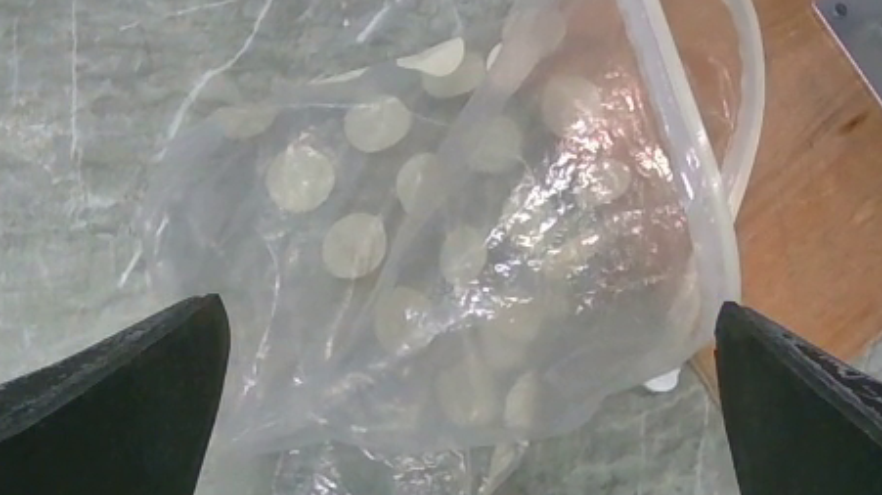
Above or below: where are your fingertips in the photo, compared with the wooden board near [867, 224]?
The fingertips appear below the wooden board near [867, 224] in the photo.
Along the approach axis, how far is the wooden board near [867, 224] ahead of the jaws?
The forward distance from the fingertips along the tool axis to the wooden board near [867, 224] is 19.1 cm.
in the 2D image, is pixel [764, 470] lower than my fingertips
Yes.
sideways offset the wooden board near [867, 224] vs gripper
For the fingers to line up with the wooden board near [867, 224], the hand should shift 18.9 cm right.
